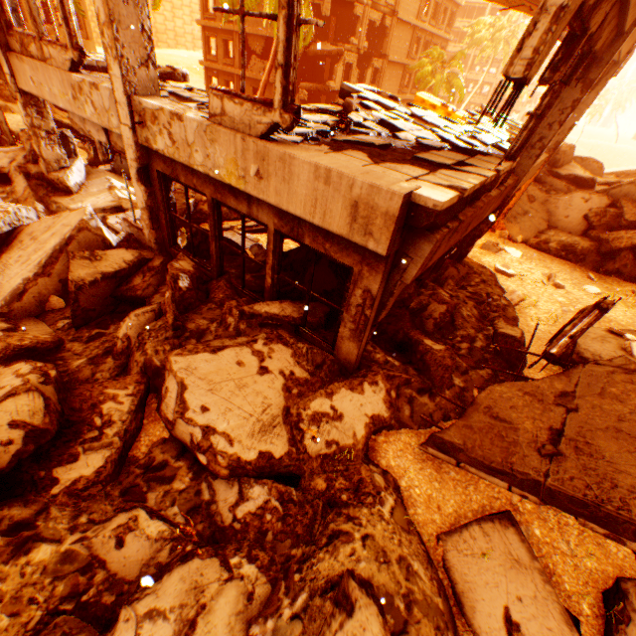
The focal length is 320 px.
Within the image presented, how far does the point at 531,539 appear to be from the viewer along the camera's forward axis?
3.70 m

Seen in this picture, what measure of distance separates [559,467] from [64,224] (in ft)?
28.0

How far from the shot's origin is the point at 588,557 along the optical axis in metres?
3.69

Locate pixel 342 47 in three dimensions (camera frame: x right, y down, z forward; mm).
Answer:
(2044, -22739, 26703)

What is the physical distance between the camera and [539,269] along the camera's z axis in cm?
1011

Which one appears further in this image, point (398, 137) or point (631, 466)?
point (398, 137)

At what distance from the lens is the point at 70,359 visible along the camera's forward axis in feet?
16.2

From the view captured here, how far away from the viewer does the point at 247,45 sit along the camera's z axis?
30109 millimetres

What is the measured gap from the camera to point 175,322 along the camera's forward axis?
180 inches

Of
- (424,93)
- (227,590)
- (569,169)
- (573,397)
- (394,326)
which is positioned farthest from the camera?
(569,169)

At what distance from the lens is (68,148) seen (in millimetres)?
9164

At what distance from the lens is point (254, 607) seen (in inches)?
109

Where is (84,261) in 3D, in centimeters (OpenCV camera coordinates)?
(-400, -96, 546)

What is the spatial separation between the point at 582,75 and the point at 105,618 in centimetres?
970

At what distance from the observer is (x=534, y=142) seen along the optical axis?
6.31 metres

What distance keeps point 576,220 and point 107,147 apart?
47.5 feet

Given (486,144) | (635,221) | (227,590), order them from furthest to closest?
(635,221)
(486,144)
(227,590)

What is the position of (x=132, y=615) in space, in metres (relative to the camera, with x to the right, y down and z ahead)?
(-1.55, 2.50, 2.67)

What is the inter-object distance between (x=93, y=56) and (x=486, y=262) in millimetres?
12825

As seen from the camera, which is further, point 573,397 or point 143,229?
point 143,229

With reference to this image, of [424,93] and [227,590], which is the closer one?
[227,590]

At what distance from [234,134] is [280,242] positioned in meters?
1.47

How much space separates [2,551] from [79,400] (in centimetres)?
174
